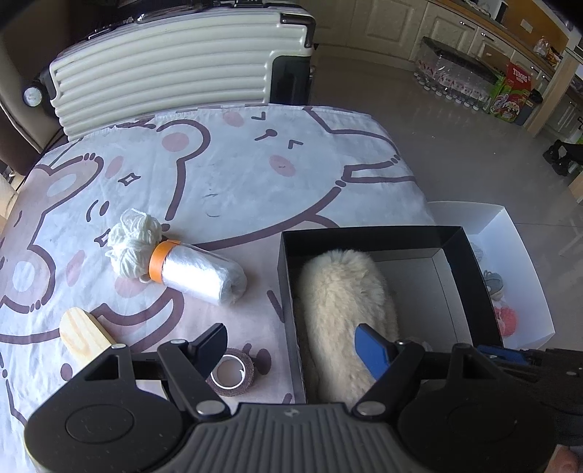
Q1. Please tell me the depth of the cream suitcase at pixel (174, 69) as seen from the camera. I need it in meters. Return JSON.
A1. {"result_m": 0.322}

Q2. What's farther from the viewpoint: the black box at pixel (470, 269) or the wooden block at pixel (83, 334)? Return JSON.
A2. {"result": "black box"}

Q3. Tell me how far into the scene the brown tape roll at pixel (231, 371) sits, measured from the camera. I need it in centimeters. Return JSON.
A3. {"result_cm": 21.7}

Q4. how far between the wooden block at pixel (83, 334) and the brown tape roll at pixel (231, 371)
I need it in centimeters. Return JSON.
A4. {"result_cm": 15.6}

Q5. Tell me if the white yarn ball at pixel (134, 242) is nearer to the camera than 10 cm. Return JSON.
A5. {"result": false}

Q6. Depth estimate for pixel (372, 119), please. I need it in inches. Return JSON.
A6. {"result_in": 17.4}

